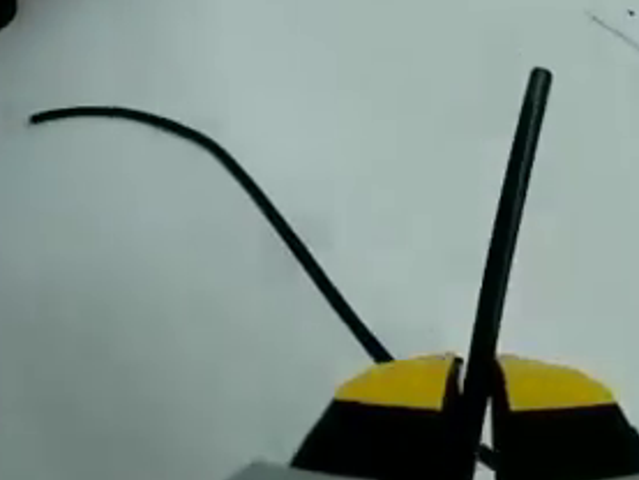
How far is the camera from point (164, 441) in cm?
22.9

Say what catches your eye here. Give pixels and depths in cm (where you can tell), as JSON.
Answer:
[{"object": "white worktop", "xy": [324, 24], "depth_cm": 36.1}, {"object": "black cable", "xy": [520, 188]}]

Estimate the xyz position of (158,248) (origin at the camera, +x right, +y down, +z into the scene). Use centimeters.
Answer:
(-9.8, 0.8, 28.2)

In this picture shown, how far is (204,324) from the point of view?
0.256 m

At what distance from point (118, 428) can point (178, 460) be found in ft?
0.126

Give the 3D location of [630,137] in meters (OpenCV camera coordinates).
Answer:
(0.205, -0.064, 0.270)

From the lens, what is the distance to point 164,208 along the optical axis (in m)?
0.294

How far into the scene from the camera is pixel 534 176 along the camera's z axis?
10.56 inches

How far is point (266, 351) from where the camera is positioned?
9.63 inches

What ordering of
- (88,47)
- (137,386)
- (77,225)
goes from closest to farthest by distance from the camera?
(137,386) < (77,225) < (88,47)

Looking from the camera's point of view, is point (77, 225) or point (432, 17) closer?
point (77, 225)

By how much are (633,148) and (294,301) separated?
234 mm

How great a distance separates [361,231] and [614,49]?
0.837ft

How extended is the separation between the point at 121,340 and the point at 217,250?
3.12 inches

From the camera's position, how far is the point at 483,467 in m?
0.200

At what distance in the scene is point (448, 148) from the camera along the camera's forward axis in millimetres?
286

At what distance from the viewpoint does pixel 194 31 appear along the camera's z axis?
0.379m

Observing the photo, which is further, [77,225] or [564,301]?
[77,225]
